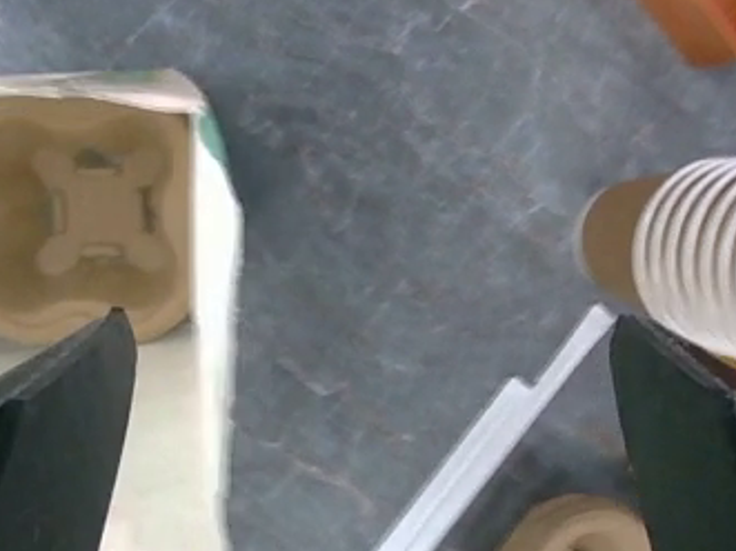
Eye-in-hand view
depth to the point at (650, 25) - 19 inches.
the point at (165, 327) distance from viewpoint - 15 inches.
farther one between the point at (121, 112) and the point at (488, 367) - The point at (488, 367).
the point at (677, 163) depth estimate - 19 inches.
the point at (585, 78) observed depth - 19 inches.
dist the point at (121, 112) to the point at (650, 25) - 12 inches.
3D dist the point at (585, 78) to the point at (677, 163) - 3 inches.
